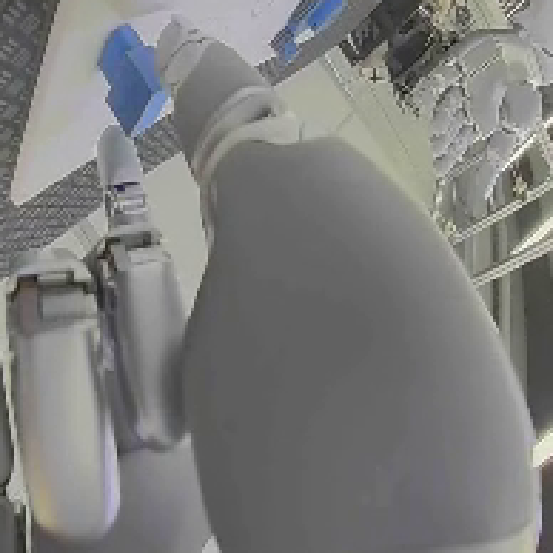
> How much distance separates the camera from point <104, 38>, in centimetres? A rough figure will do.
10
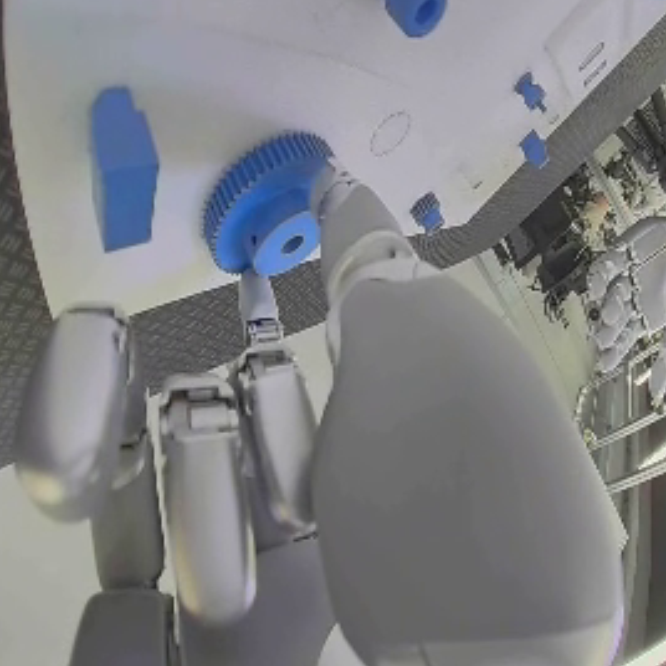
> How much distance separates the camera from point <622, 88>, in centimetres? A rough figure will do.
28
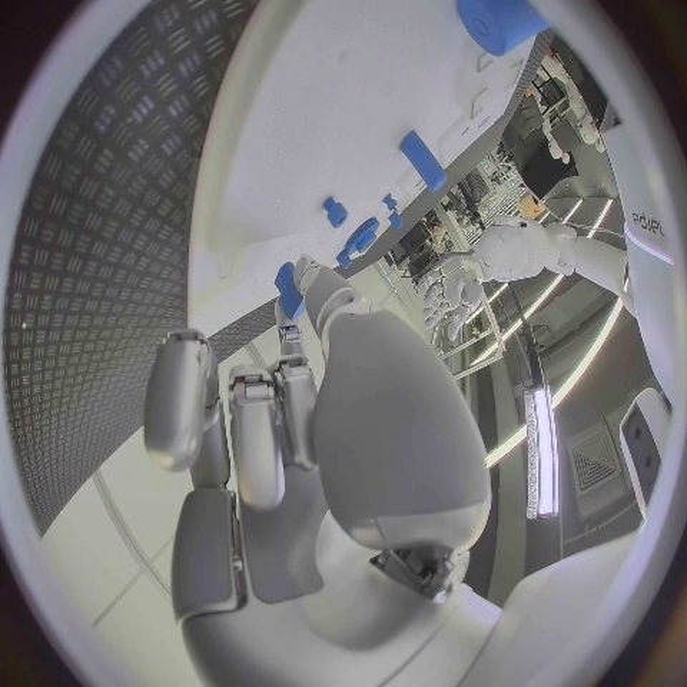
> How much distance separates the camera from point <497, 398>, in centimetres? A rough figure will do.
213
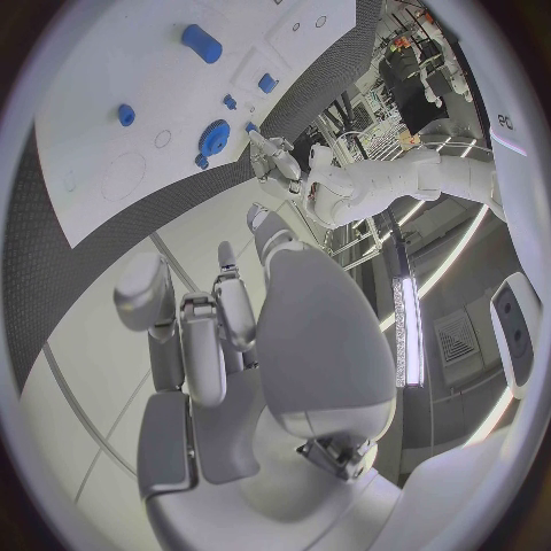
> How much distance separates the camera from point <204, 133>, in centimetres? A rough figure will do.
21
